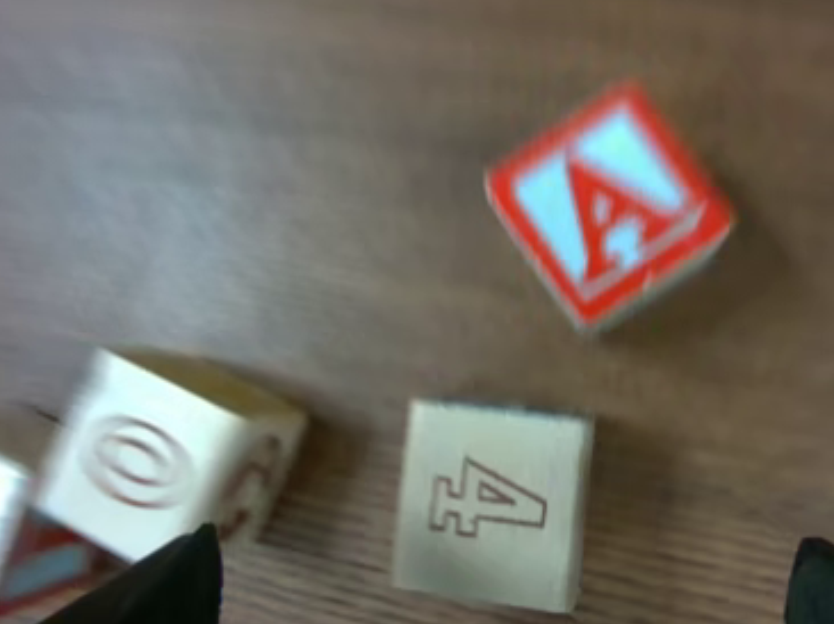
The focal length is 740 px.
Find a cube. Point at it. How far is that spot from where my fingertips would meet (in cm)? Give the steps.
Where the fingertips would meet: at (501, 574), depth ≈ 9.5 cm
Cube: at (497, 463), depth ≈ 12.1 cm
Forward = object depth - fingertip depth = 12.1 - 9.5 = 2.6 cm
Right of the fingertips ≈ -0.1 cm
Down from the fingertips ≈ -0.9 cm
Straight-line distance = √(forward² + right² + down²) = √(2.6² + (-0.1)² + (-0.9)²) = 2.8 cm
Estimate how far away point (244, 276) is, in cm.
16.2
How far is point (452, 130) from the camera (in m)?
0.16
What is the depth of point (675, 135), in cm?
15.2
